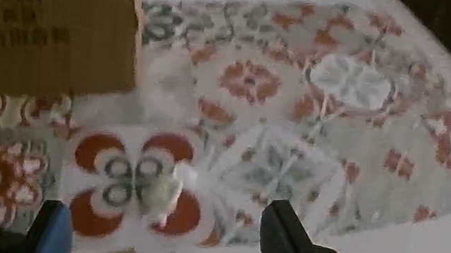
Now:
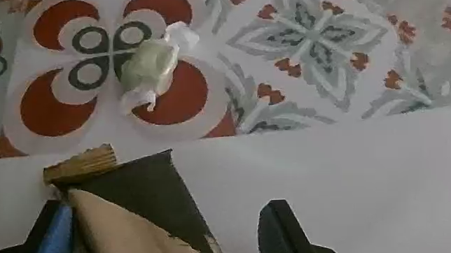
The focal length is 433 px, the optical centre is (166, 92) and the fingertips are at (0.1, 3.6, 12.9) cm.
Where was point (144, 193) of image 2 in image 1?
out of view
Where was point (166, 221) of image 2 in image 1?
out of view
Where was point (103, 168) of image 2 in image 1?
out of view
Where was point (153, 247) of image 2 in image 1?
out of view
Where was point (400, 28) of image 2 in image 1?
[348, 169]
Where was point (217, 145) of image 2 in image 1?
[205, 252]
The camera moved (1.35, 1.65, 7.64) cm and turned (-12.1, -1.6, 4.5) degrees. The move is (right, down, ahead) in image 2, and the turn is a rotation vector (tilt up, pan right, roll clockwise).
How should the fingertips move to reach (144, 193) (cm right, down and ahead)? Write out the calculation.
Same point in image 1: out of view, so can't triangulate
Depth by eye: about 12.7 cm
Right of the camera = (x - centre x) * depth / focal length = (144 - 166) * 12.7 / 433 = -0.6 cm
Down from the camera = (y - centre y) * depth / focal length = (193 - 92) * 12.7 / 433 = 3.0 cm
Offset = (right, down, depth) - fingertips = (-0.6, 3.0, 12.7) - (0.1, 3.6, 12.9) = (-0.7, -0.6, -0.2) cm
Would the fingertips close on that exact spot? yes
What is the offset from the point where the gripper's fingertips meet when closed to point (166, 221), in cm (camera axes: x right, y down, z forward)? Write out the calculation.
Same point in image 1: out of view, so can't triangulate
Depth by eye: about 12.0 cm
Right of the camera = (x - centre x) * depth / focal length = (166 - 166) * 12.0 / 433 = 0.0 cm
Down from the camera = (y - centre y) * depth / focal length = (221 - 92) * 12.0 / 433 = 3.6 cm
Offset = (right, down, depth) - fingertips = (0.0, 3.6, 12.0) - (0.1, 3.6, 12.9) = (-0.1, 0.0, -0.9) cm
Would the fingertips close on that exact spot? yes
